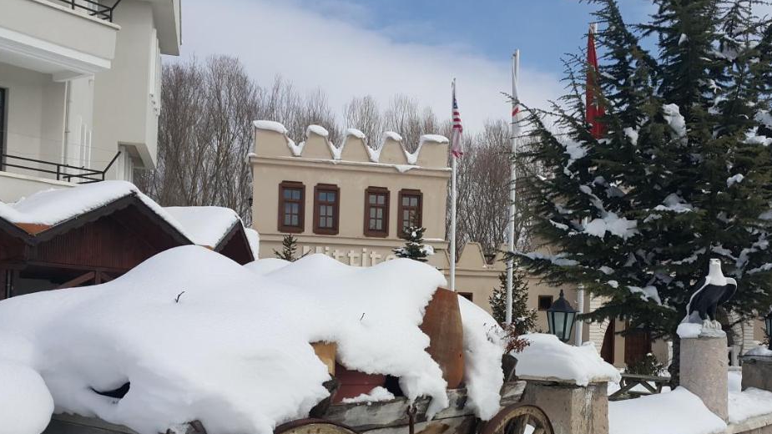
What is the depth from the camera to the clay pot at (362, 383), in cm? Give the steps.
Opposite edges: (335, 380), (385, 380)
Physical span parallel to the image plane ≈ 22.8 cm
Apparent span = 385 − 335 = 50 px
Focal length ≈ 760 px
Depth = focal length × physical span / apparent span = 760 × 22.8 / 50 = 346.6 cm
